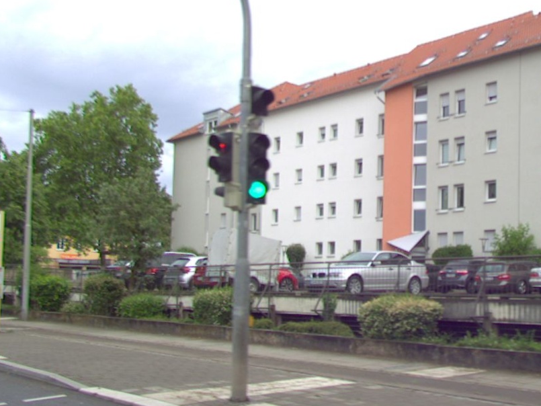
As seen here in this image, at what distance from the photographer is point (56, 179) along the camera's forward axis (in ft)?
186

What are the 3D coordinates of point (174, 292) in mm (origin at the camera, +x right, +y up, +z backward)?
(-3373, -3189, -25348)

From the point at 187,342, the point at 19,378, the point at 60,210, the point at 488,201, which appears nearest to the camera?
the point at 19,378

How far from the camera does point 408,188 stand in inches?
1554

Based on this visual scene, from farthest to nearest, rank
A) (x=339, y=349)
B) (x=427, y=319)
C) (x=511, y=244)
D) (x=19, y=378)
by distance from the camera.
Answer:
(x=511, y=244) → (x=339, y=349) → (x=427, y=319) → (x=19, y=378)

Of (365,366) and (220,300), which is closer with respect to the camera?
(365,366)

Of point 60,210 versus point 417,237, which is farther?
point 60,210

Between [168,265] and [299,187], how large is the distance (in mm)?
23753

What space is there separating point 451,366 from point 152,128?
55100 mm

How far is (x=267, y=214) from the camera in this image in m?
52.1

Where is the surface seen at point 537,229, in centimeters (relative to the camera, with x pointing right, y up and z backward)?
(1367, -124, -3267)

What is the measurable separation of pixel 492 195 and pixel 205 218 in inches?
1109

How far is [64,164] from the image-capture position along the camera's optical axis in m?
56.2

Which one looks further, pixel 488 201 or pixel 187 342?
pixel 488 201

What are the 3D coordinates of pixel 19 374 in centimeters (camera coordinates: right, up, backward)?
(-373, -256, -1089)

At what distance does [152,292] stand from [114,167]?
1300 inches

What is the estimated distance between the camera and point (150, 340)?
20.4 meters

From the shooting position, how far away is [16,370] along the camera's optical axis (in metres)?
11.1

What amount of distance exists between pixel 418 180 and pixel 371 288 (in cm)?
2662

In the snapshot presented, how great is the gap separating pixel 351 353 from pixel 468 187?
2376cm

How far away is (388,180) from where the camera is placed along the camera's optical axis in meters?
40.2

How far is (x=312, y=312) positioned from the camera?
18.0m

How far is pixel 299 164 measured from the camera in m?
49.8
